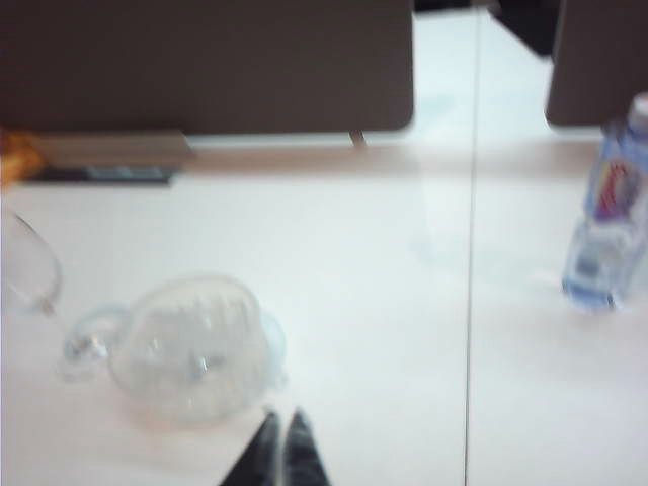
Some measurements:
The point at <493, 196> further away than the point at <77, 353>? True or false?
True.
What's the camera depth reading for the point at <69, 360> in cm?
Roughly 55.3 cm from the viewpoint.
Tell me which of the point at <476, 122> and the point at <57, 451> is more distant from the lens.
the point at <476, 122>
